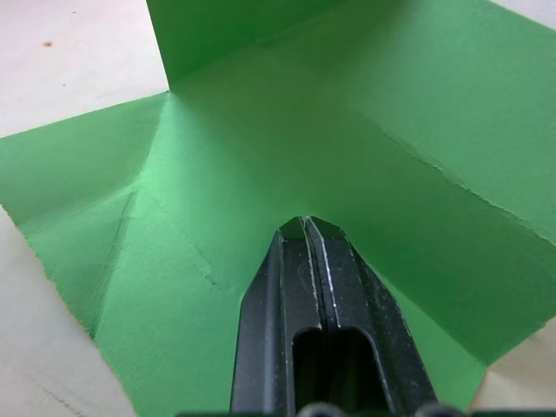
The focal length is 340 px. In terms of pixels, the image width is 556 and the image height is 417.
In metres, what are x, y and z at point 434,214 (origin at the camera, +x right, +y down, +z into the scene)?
(0.044, 0.002, 0.095)

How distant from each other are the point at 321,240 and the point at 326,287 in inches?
0.51

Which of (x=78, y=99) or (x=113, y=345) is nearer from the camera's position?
(x=113, y=345)

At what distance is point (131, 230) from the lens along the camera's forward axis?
100mm

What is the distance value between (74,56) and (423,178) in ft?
0.50

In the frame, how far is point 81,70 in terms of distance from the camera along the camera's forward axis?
0.461 feet

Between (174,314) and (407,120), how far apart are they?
91mm

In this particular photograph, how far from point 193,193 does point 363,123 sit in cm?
5.9

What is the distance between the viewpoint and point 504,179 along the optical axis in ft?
0.32

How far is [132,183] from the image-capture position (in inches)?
4.25

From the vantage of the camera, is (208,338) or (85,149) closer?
(208,338)

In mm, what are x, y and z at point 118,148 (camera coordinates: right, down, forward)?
(-53, -20, 114)

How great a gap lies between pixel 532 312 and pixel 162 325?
3.75 inches

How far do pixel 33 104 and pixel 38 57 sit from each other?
40 mm

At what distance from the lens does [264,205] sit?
0.11 m

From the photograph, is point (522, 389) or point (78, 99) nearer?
point (522, 389)

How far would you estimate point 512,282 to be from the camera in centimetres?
8.9

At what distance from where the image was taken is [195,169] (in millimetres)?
113

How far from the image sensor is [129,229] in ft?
0.33

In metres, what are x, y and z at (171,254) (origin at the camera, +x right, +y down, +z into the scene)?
(-0.030, 0.013, 0.097)

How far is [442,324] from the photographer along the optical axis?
8.9 centimetres
